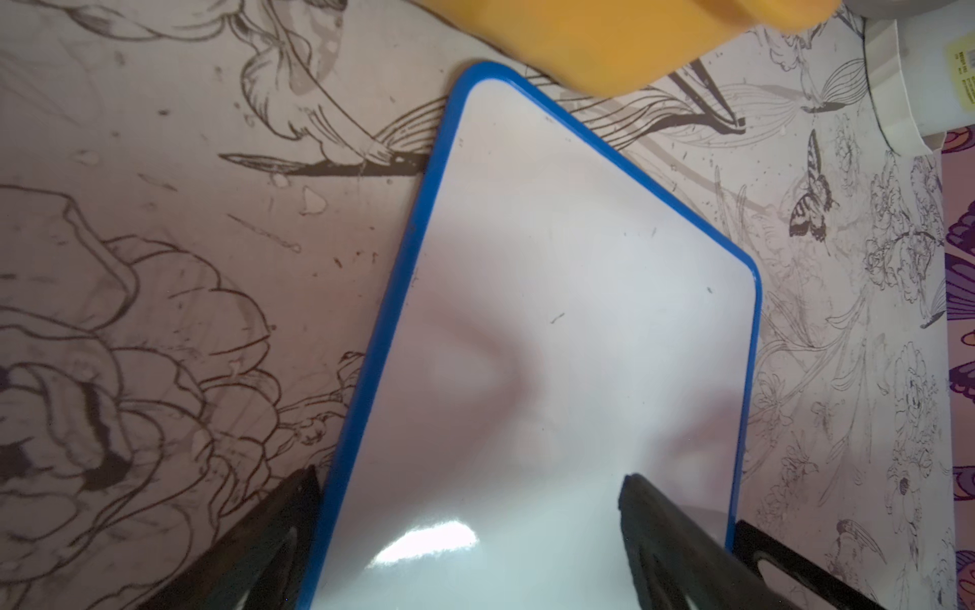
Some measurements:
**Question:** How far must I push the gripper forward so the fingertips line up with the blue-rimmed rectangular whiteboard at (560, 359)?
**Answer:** 4.9 cm

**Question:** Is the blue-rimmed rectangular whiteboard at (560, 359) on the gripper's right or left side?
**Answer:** right

